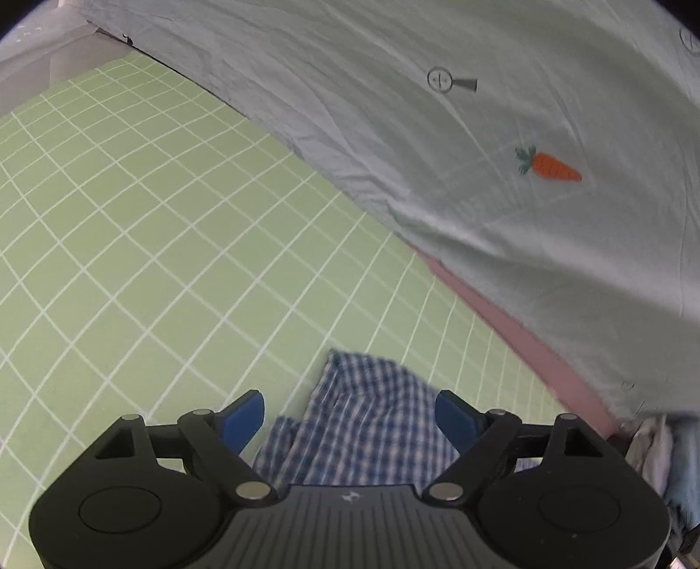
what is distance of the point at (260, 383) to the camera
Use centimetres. 22.5 cm.
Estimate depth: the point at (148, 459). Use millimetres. 63 mm.
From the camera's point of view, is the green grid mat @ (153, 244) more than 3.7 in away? Yes.
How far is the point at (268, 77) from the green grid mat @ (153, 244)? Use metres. 0.256 m.
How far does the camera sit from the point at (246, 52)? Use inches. 11.6 in.
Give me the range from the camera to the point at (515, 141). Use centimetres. 26.3 cm.
